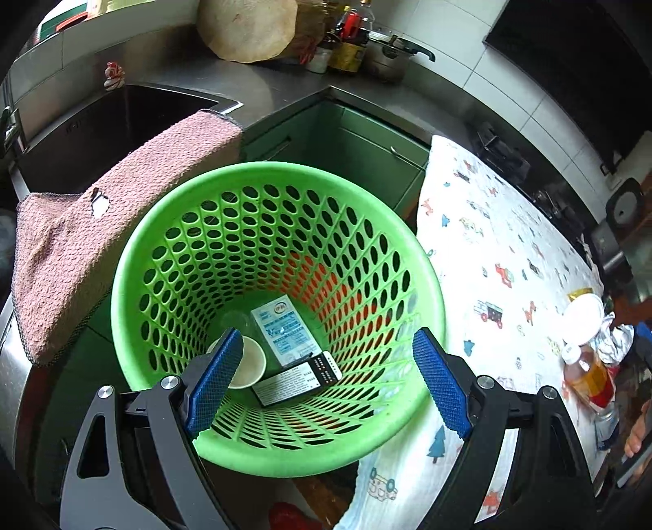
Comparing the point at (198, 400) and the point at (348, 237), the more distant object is the point at (348, 237).
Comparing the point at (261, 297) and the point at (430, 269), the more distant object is the point at (261, 297).
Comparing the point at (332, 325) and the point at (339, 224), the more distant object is the point at (332, 325).
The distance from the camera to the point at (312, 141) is 66.5 centimeters.
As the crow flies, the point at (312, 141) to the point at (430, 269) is 58.2 centimeters.
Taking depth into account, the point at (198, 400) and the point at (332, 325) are 32.3 centimeters apart.
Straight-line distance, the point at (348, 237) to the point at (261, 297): 18.9 centimeters.
